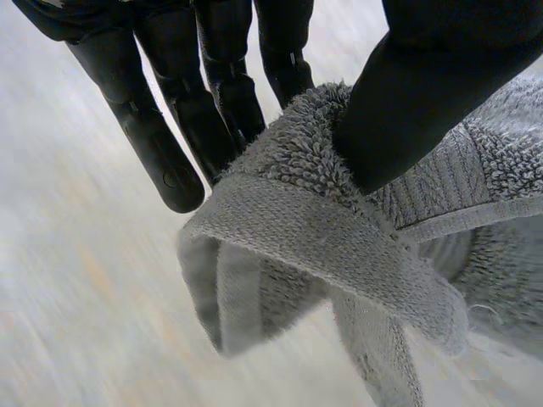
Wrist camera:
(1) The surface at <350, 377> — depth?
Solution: 489mm
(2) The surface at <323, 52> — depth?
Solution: 705mm
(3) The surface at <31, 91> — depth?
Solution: 660mm
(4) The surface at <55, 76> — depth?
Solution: 674mm
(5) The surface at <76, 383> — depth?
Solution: 481mm
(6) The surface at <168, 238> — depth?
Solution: 558mm
